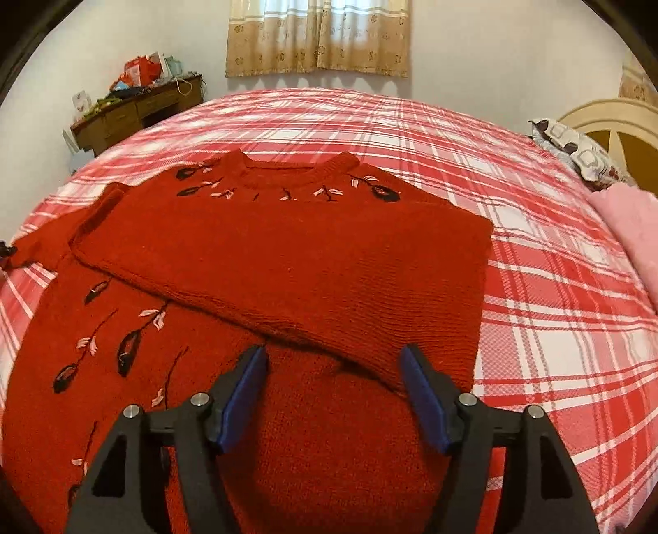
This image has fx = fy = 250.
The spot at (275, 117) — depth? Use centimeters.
46.8 centimetres
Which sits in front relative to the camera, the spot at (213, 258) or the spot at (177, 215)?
The spot at (213, 258)
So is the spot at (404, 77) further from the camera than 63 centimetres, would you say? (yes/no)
Yes
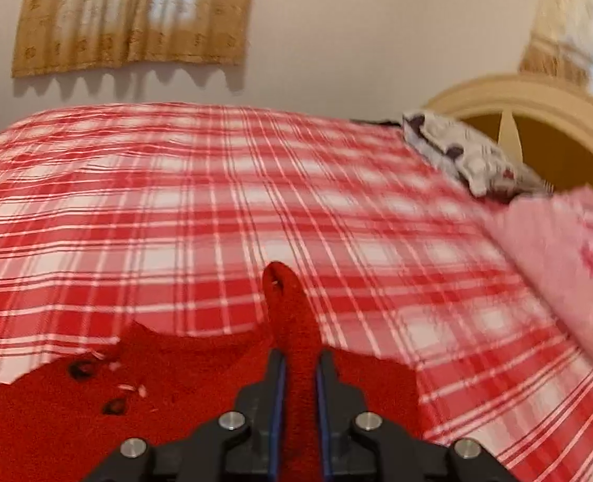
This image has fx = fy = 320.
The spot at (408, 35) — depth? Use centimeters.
154.9 centimetres
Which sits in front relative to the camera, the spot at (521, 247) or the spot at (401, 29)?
The spot at (521, 247)
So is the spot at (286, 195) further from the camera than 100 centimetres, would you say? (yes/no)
No
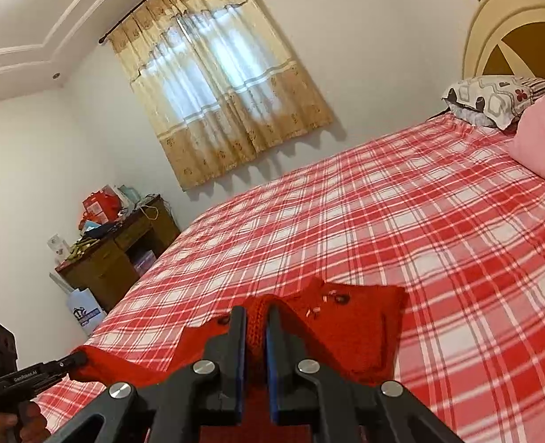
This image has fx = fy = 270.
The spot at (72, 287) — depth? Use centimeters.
188.1 centimetres
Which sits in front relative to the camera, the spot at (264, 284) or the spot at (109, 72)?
The spot at (264, 284)
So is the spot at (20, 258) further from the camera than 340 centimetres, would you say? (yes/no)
No
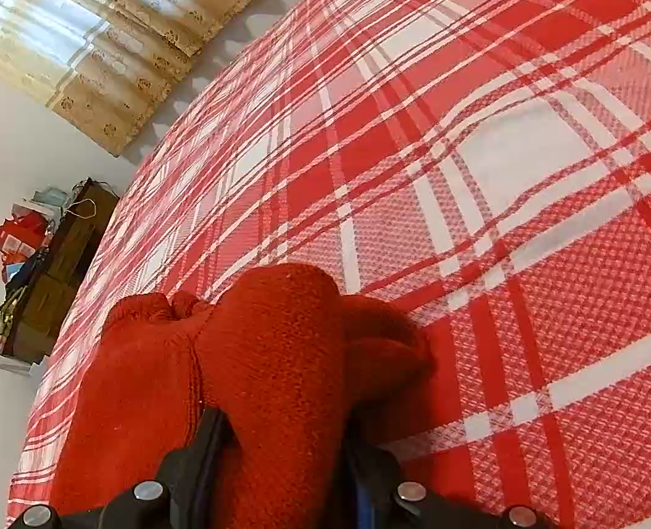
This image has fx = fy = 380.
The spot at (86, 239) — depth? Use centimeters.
203.8 centimetres
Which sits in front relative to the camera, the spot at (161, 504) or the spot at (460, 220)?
The spot at (161, 504)
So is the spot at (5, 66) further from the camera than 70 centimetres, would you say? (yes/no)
Yes
